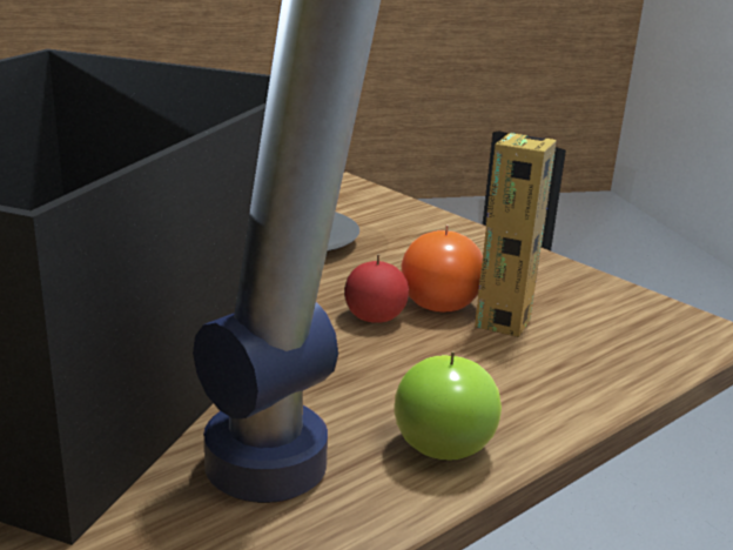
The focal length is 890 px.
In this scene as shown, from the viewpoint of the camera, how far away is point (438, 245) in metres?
0.86

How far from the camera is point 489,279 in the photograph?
2.754 ft

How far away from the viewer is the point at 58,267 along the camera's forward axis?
1.617 feet

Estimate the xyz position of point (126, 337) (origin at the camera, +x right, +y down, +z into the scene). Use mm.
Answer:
(-155, 41, 572)

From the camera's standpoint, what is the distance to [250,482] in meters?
0.59

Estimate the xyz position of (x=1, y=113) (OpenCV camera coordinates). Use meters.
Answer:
(-0.346, -0.153, 0.844)

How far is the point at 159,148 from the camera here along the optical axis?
0.89 metres

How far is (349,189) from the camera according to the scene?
4.041 ft

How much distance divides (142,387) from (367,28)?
0.29m

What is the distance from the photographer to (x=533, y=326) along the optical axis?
87.3 cm

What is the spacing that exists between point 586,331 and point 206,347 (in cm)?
42.6

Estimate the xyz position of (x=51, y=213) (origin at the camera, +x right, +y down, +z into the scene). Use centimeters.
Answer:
(-17.0, -3.3, 47.9)

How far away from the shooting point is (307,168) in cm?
50.1

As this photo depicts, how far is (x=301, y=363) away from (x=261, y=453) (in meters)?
0.07

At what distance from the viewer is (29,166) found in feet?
2.93
